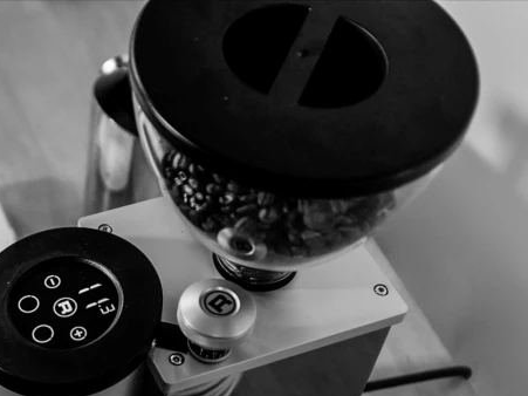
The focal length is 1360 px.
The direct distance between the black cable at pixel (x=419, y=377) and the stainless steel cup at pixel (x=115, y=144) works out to 23.9 cm.
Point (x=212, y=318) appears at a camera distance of 62.7 cm.
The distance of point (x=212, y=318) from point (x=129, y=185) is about 26.1 cm.
